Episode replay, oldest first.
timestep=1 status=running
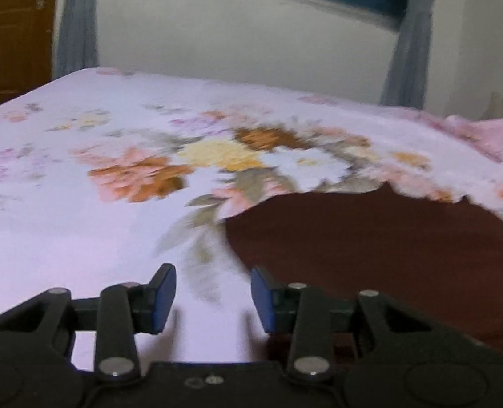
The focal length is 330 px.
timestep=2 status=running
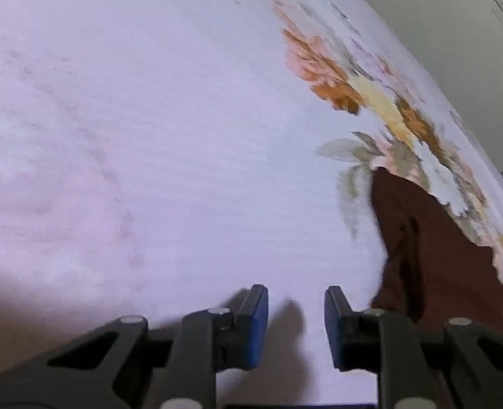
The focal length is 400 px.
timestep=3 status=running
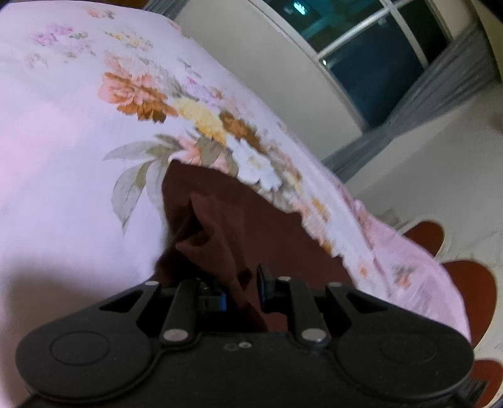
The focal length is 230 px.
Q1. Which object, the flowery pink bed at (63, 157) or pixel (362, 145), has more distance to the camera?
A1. I think pixel (362, 145).

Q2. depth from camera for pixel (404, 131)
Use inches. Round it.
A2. Pixel (404, 131) sits about 61 inches away.

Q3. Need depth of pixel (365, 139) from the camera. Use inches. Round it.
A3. 66 inches or so.

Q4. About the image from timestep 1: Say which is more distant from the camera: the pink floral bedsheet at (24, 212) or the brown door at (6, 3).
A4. I'd go with the brown door.

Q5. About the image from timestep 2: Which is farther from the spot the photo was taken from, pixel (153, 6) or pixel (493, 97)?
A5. It's pixel (493, 97).

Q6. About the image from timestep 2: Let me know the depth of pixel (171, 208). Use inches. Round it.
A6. Its depth is about 6 inches.

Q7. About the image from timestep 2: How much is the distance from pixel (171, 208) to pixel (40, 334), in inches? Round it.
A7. I get 3 inches.

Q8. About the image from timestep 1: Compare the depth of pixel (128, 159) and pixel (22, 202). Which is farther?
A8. That's pixel (128, 159).

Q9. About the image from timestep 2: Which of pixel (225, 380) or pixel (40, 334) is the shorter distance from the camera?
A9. Pixel (40, 334).

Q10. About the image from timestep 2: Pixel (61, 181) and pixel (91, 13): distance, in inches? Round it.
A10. roughly 4 inches

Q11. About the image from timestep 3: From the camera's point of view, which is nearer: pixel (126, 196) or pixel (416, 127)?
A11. Pixel (126, 196).

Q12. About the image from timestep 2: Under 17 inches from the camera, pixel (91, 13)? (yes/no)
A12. yes

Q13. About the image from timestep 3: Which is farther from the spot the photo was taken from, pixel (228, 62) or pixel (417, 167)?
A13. Pixel (417, 167) lies farther out.

